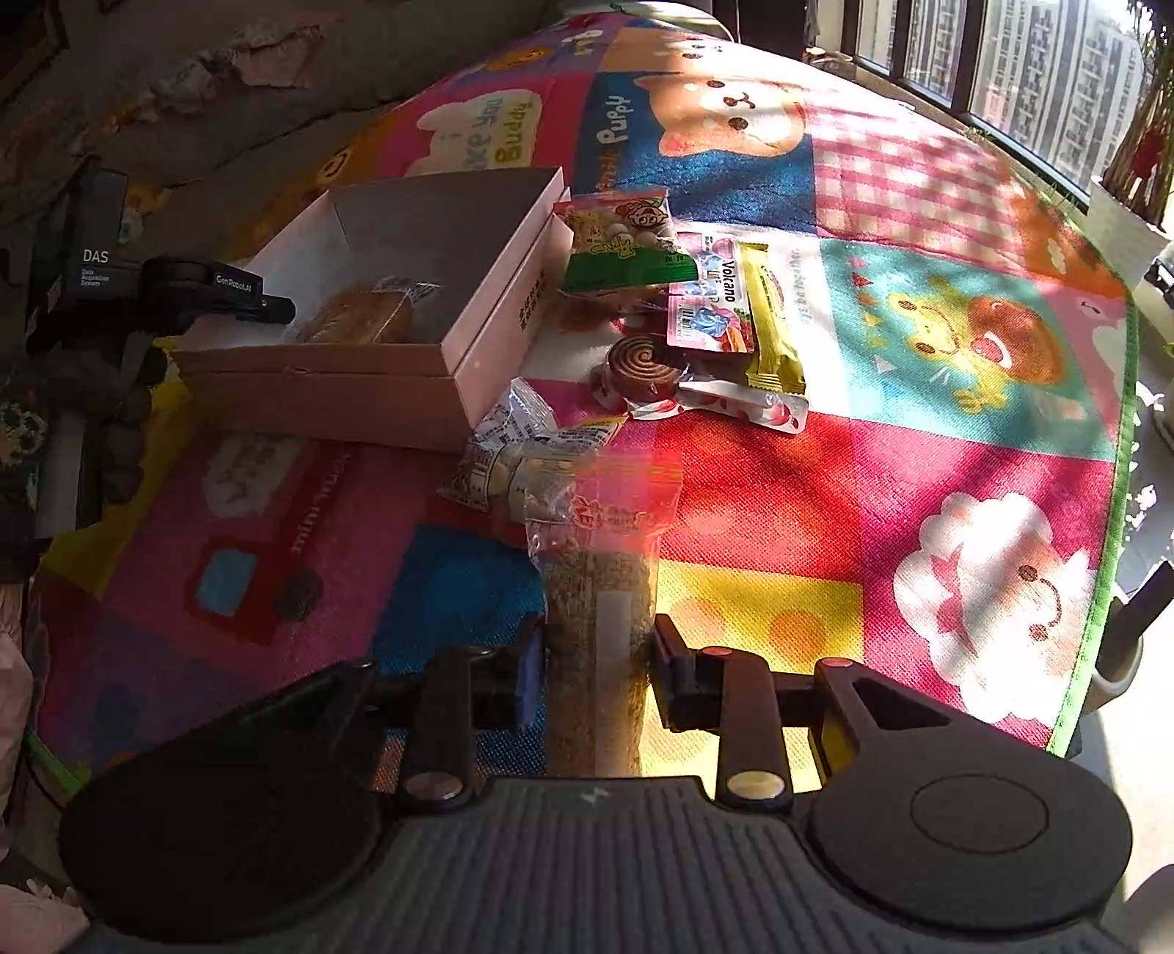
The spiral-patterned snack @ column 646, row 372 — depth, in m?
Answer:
0.272
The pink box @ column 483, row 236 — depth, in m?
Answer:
0.359
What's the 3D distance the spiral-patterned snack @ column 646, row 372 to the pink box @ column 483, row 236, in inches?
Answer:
7.3
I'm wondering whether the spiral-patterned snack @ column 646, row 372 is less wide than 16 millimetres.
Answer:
No.
